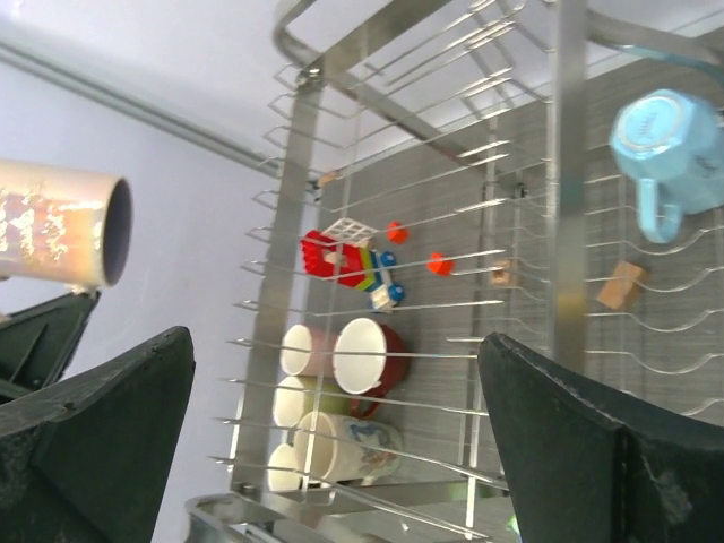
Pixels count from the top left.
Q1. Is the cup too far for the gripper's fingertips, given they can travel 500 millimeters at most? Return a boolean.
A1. False

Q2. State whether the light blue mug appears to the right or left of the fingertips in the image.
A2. Right

